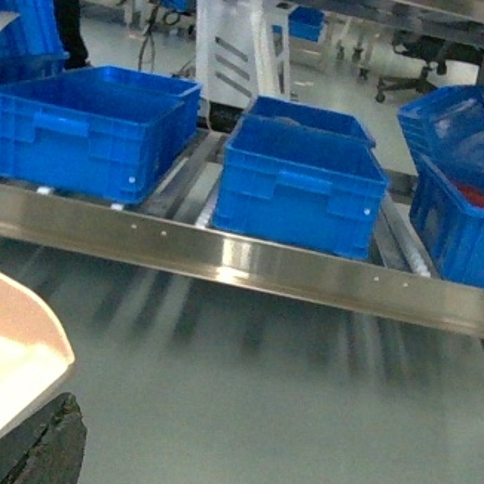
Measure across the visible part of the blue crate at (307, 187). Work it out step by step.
Actual size ≈ 30.5 cm
Endpoints: (223, 169), (379, 203)
Size in the image = √((379 - 223)² + (203 - 169)²) = 160 px
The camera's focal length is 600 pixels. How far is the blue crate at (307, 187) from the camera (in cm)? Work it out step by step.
Depth = focal length × actual size / size in the image = 600 × 30.5 / 160 = 114.4 cm
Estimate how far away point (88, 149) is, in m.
1.16
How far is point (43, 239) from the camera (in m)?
1.13
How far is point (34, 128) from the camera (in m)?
1.14
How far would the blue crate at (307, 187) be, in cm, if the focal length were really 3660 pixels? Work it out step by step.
Depth = focal length × actual size / size in the image = 3660 × 30.5 / 160 = 697.7 cm
